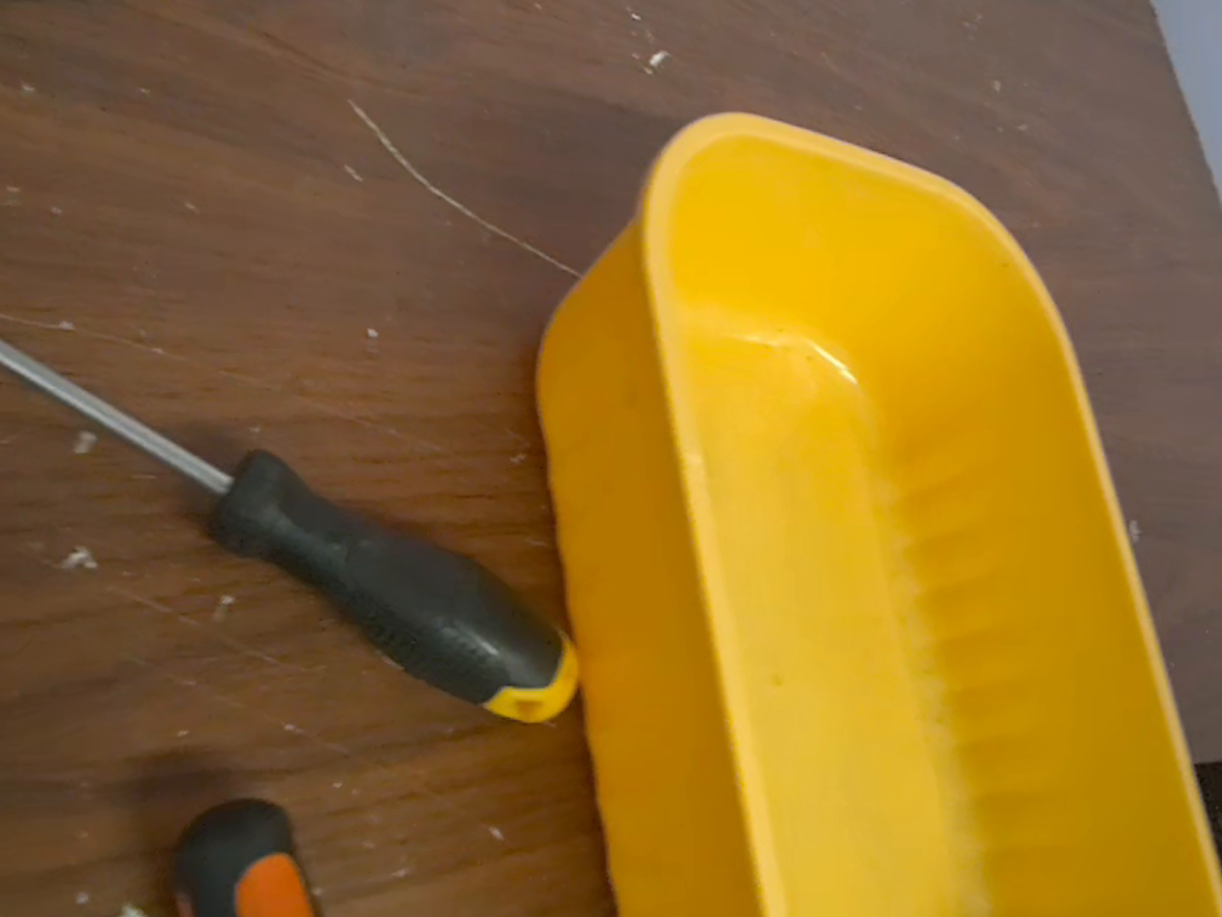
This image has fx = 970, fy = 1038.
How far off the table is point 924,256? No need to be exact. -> Around 47 millimeters
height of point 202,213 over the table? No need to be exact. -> Around 0 millimeters
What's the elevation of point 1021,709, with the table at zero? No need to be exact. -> Around 23 millimeters
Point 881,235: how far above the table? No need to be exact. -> Around 46 millimeters
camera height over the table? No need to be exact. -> Around 201 millimeters
